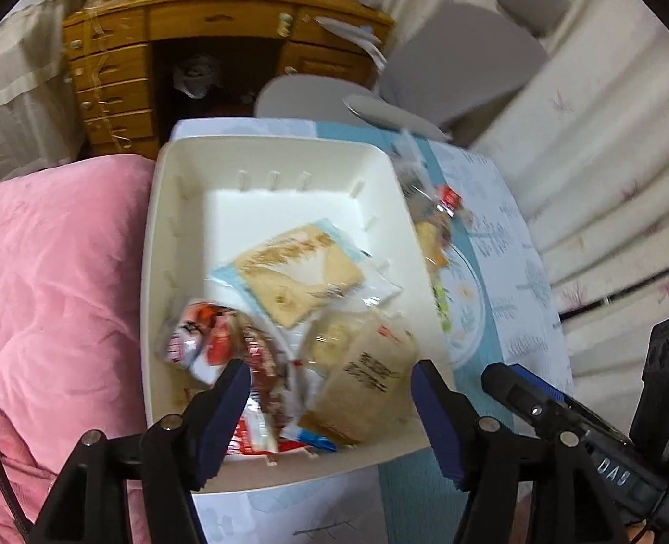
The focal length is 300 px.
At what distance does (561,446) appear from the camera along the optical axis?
58 mm

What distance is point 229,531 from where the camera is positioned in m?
0.194

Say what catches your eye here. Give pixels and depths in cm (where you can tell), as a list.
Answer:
- wooden desk (126, 69)
- beige packet (367, 372): 25.7 cm
- pink blanket (49, 300)
- white plastic bin (275, 155): 31.3 cm
- red-and-white wrapper (213, 339): 21.8 cm
- cracker pack (298, 268): 29.8 cm

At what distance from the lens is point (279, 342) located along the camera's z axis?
25.0 centimetres

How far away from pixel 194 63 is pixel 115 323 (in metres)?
1.368

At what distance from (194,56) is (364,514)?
174.2 cm

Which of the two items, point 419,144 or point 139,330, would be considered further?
point 419,144

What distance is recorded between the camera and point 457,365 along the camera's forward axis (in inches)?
13.75

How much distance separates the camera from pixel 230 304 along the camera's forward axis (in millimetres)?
293

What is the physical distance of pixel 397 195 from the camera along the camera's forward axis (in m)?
0.309

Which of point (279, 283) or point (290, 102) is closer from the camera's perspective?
point (279, 283)

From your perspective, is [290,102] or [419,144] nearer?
[419,144]

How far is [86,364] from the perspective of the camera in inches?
12.42

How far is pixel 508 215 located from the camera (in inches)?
20.92

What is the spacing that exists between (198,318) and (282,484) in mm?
145

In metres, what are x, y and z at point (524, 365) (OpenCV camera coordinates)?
(0.309, 0.145, 0.391)

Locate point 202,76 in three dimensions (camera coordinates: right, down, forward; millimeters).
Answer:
(-613, -940, 1083)

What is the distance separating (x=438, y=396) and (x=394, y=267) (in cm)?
23.9
